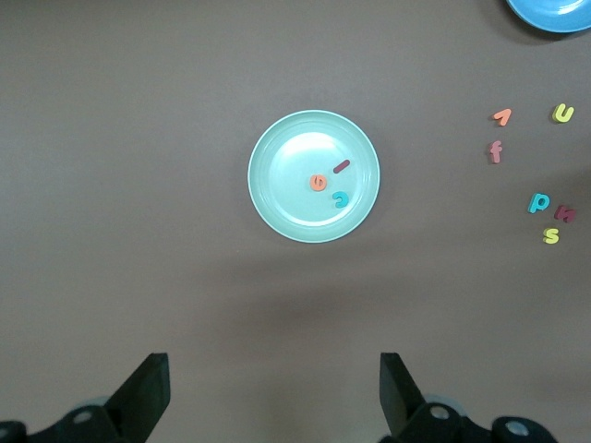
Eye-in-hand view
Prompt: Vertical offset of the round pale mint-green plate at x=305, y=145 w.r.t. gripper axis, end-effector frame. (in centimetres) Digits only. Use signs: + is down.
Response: -15.0

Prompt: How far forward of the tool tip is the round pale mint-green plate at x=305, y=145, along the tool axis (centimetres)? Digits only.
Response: 39.6

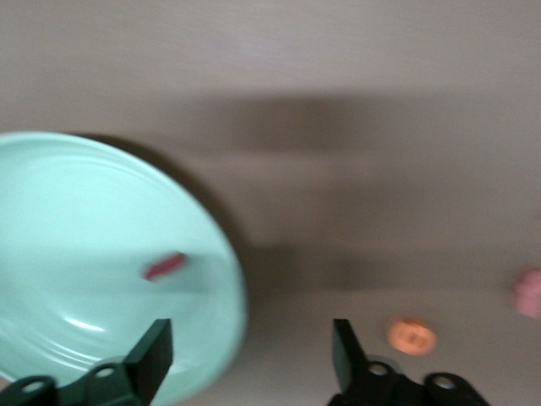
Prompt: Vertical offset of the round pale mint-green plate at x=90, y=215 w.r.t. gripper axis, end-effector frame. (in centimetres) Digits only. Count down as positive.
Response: -5.4

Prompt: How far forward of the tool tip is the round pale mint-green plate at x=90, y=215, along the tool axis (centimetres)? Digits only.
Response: 3.9

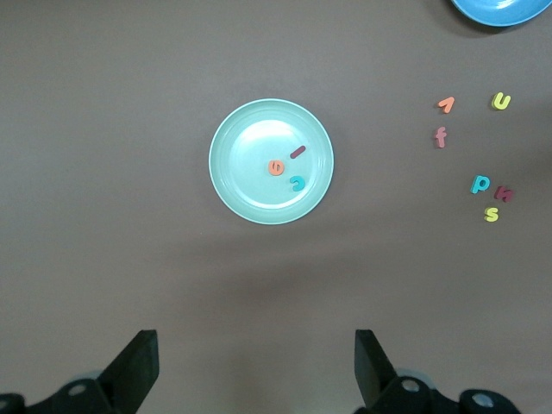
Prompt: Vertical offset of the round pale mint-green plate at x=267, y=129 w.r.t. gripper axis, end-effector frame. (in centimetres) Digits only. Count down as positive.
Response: -15.9

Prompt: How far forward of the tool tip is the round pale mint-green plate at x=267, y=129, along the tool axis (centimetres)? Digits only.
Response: 38.8

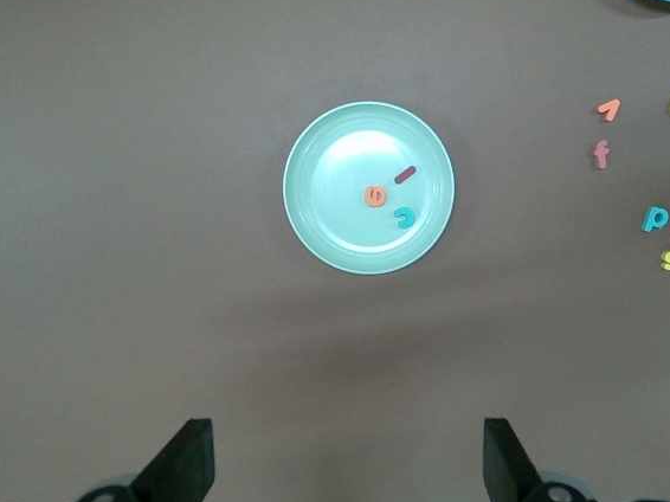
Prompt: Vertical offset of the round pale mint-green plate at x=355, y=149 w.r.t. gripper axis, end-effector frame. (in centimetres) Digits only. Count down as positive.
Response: -15.2

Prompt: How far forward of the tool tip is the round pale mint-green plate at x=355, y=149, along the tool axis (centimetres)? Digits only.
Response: 38.9

